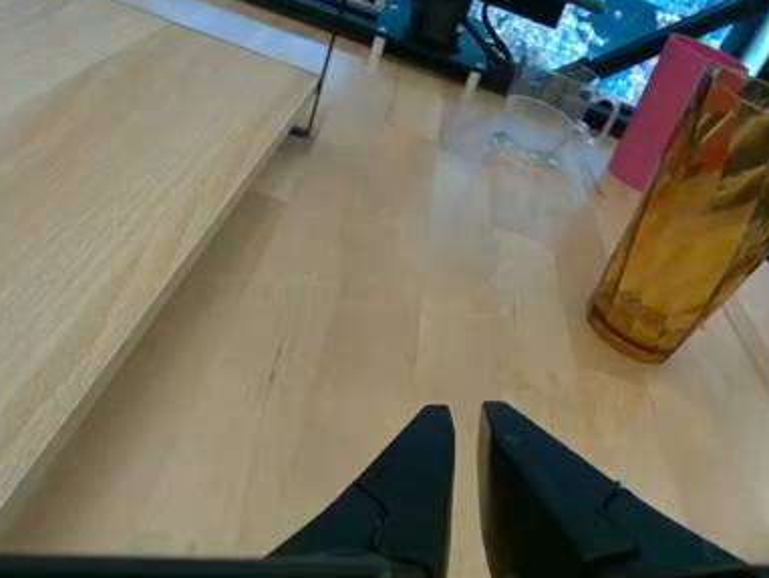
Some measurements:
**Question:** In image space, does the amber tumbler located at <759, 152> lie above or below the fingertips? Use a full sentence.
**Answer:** In the image, the amber tumbler located at <759, 152> is above the fingertips.

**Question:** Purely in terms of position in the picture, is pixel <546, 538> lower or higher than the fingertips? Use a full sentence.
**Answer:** In the picture, pixel <546, 538> appears lower than the fingertips.

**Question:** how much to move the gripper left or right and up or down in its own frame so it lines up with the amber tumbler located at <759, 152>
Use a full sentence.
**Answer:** Aligning the claw with the amber tumbler located at <759, 152> in the gripper's own frame takes 16.3 cm right and 2.4 cm up.

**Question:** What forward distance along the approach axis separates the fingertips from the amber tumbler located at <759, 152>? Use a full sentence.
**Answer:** To be level with the amber tumbler located at <759, 152>, the gripper must still advance 23.2 cm.

